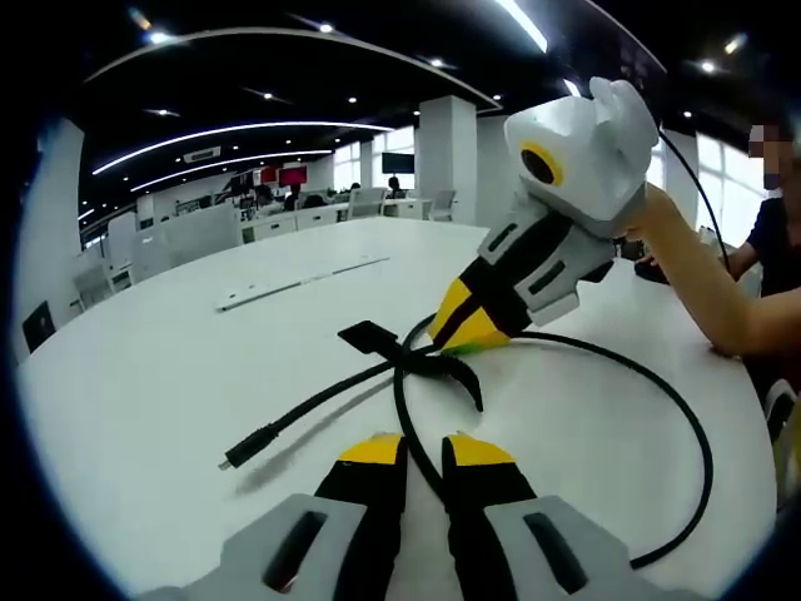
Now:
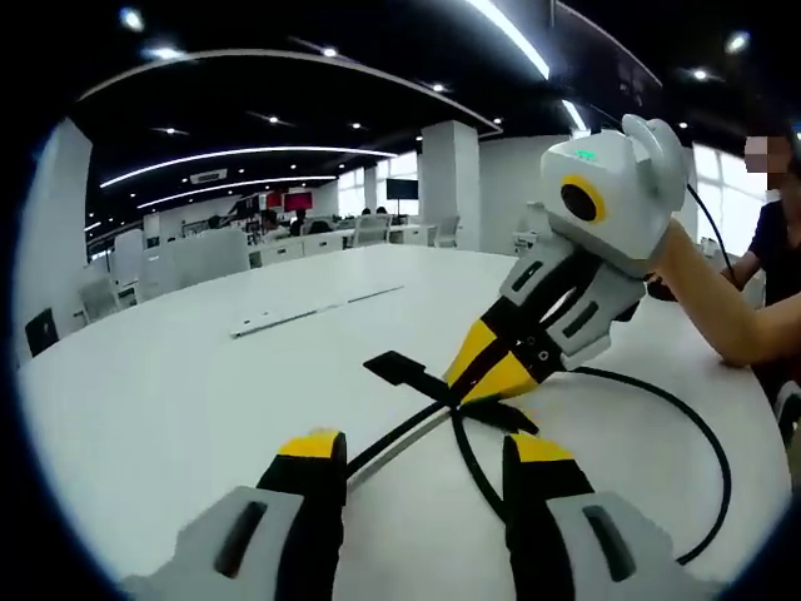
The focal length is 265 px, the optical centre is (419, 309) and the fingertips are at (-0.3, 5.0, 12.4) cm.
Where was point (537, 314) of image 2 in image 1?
[508, 273]
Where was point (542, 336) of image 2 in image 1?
[510, 292]
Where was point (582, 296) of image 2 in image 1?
[551, 255]
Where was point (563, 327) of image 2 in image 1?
[530, 284]
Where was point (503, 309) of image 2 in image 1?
[479, 269]
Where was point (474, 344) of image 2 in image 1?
[452, 300]
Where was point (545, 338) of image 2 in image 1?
[512, 295]
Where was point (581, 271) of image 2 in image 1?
[552, 232]
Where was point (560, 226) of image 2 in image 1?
[532, 189]
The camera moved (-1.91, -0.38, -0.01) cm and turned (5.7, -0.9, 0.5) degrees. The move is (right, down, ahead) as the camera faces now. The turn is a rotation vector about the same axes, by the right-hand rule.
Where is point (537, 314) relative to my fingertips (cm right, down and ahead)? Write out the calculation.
Same point in image 1: (508, 273)
Lens distortion: too large to triangulate
Depth by eye ≈ 15.8 cm
Right of the camera ≈ 7.6 cm
Down from the camera ≈ 0.3 cm
From the fingertips = (right, down, depth) − fingertips = (7.6, 0.3, 15.8) − (-0.3, 5.0, 12.4) = (7.9, -4.7, 3.4) cm
Would the fingertips close on that exact spot? no
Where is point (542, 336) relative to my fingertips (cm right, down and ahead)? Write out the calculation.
Same point in image 1: (510, 292)
Lens distortion: too large to triangulate
Depth by eye ≈ 14.1 cm
Right of the camera ≈ 7.1 cm
Down from the camera ≈ 1.5 cm
From the fingertips = (right, down, depth) − fingertips = (7.1, 1.5, 14.1) − (-0.3, 5.0, 12.4) = (7.4, -3.5, 1.7) cm
Would the fingertips close on that exact spot? no
